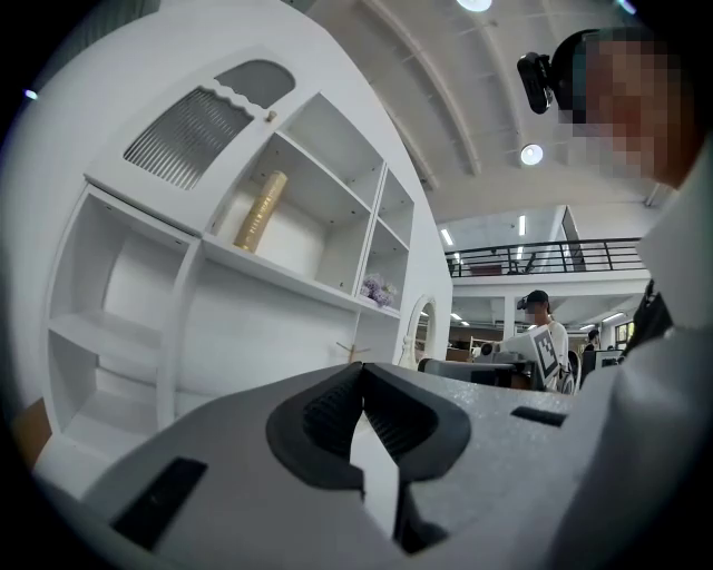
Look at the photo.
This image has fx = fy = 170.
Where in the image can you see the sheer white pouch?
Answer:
not in this picture
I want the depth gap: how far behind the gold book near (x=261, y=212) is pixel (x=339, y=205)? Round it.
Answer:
23 centimeters
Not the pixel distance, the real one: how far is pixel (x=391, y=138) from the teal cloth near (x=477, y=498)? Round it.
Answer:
not in view
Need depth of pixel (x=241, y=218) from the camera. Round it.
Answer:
46 centimeters
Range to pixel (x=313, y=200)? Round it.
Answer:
56 centimeters
